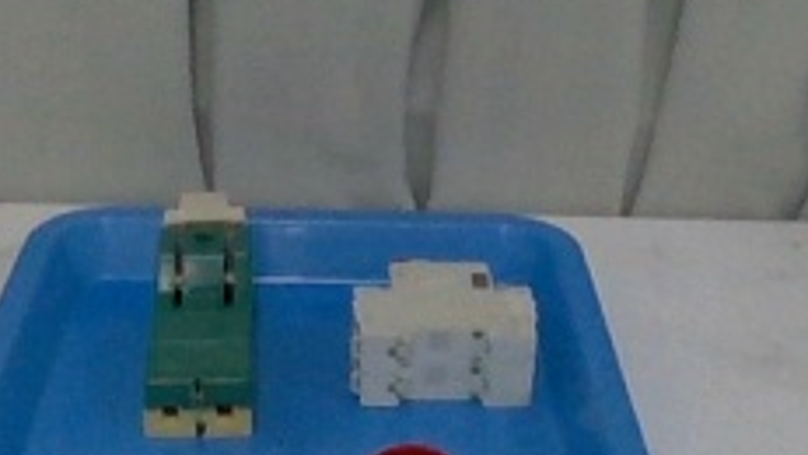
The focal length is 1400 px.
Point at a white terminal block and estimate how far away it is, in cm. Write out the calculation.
Location: (442, 330)
Opposite edges: (355, 334), (536, 334)
Apparent size = 536 - 355 = 181 px
Real size ≈ 7.6 cm
Depth = focal length * real size / apparent size = 1400 * 7.6 / 181 = 58.8 cm
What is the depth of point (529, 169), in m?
0.733
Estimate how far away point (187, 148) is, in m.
0.728
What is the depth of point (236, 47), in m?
0.691
